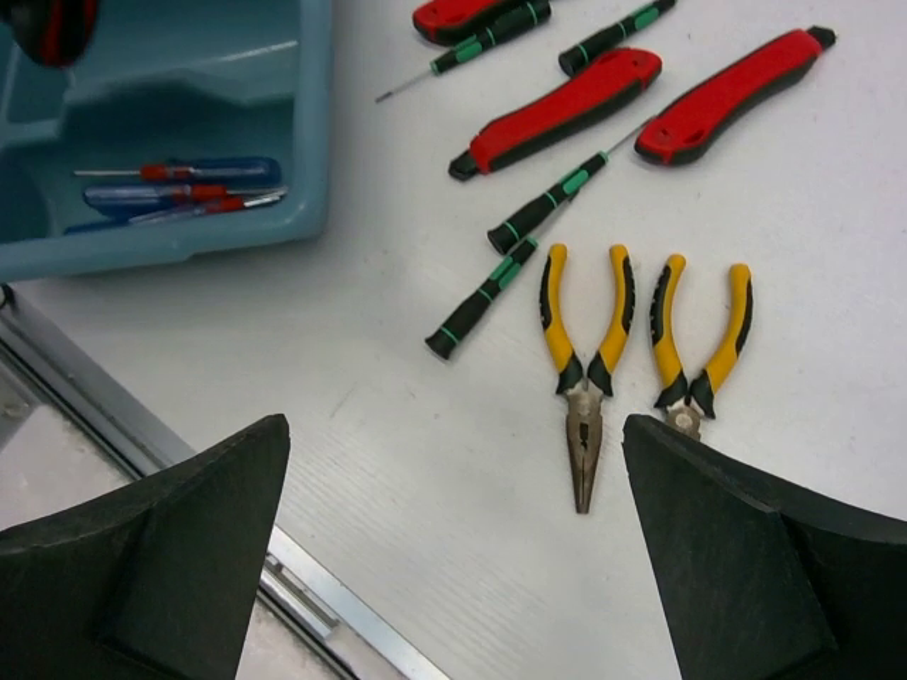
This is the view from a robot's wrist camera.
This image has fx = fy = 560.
Input: If the robot pushed the red handle at (682, 133) sideways toward the black-green screwdriver at (505, 27), would it push to the right or left, as seen by the camera?
Output: left
Input: If the black-green screwdriver at (505, 27) were nudged slightly to the right from the camera's view, would the black-green screwdriver at (505, 27) and the red handle at (682, 133) end up closer together or further apart?
Output: closer together
